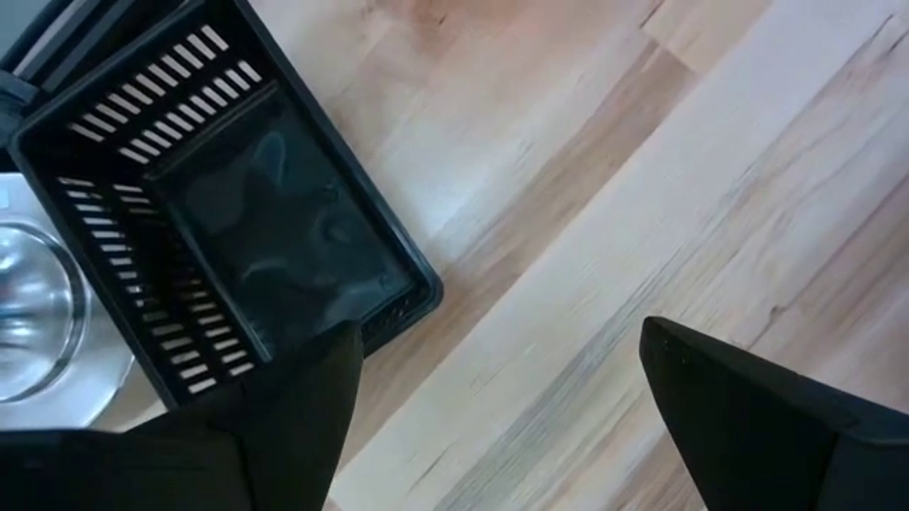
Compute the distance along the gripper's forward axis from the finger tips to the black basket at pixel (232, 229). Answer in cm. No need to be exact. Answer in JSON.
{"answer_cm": 12}
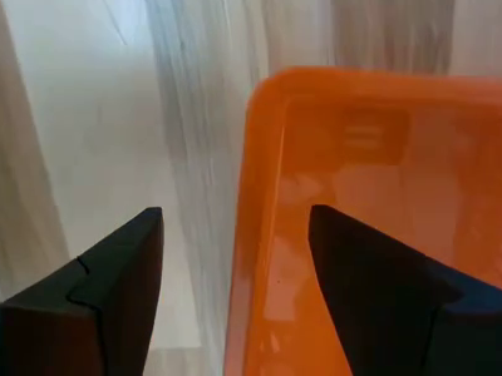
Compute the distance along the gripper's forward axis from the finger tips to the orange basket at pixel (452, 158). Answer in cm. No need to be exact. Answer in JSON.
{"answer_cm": 3}
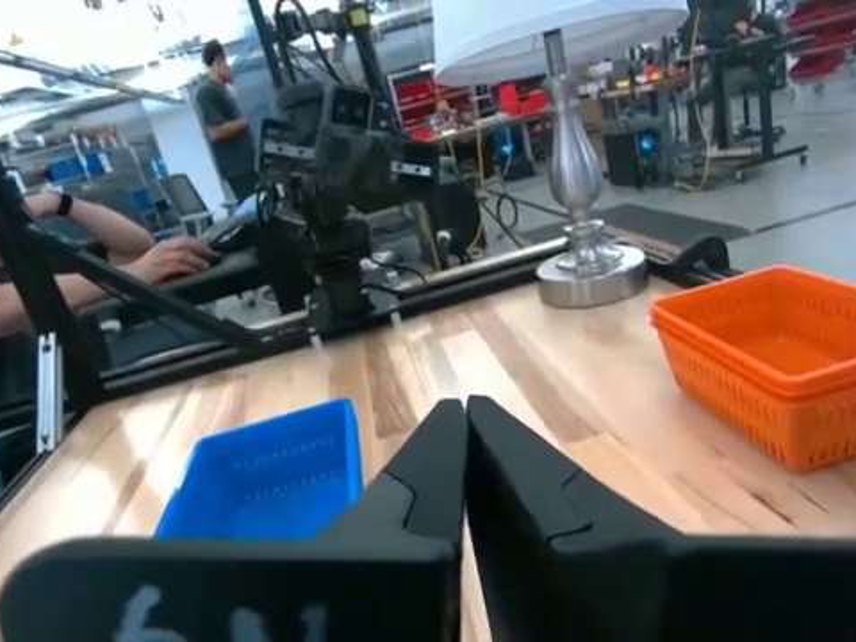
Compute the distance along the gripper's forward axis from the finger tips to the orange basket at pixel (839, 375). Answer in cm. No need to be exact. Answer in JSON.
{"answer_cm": 18}
